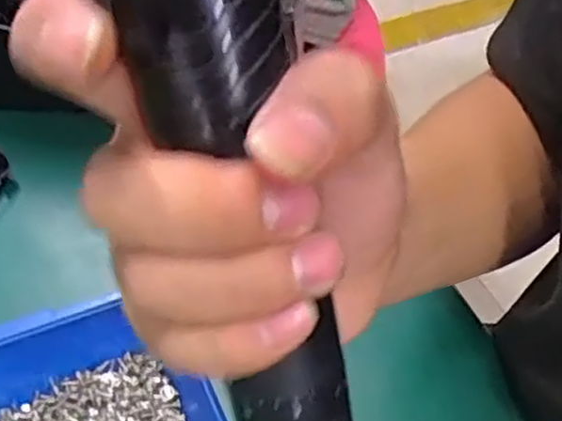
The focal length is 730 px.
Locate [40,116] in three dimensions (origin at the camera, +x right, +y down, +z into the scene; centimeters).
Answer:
(-16.2, -6.1, 54.3)

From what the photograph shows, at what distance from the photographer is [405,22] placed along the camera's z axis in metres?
1.71

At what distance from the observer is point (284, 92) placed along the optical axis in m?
0.16

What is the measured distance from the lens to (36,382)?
375 mm

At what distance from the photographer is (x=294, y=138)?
0.16 m

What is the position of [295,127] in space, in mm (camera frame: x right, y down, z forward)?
(3, -17, 158)

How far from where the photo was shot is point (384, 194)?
0.20 meters

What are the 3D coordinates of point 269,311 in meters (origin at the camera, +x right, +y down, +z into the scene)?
(-0.002, 0.024, 0.171)

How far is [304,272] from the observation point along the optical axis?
0.17m

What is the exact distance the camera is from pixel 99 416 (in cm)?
37.1

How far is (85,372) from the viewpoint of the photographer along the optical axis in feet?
1.24

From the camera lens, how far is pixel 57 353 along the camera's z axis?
1.210 ft
